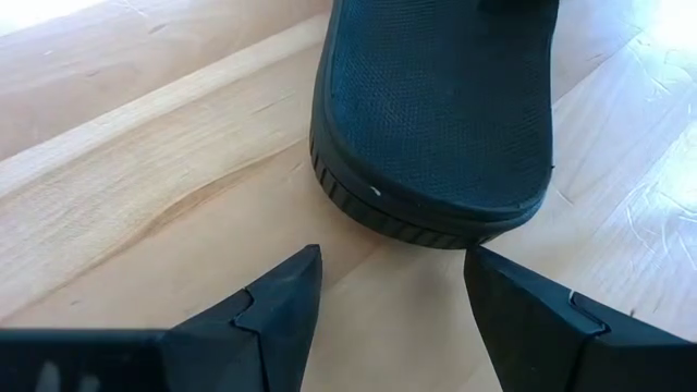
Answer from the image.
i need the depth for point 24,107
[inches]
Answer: 4.5
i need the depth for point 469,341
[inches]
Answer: 4.4
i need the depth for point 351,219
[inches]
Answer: 4.8
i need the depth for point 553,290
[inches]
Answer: 2.8
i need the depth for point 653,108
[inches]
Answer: 6.8
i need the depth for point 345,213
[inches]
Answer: 4.8
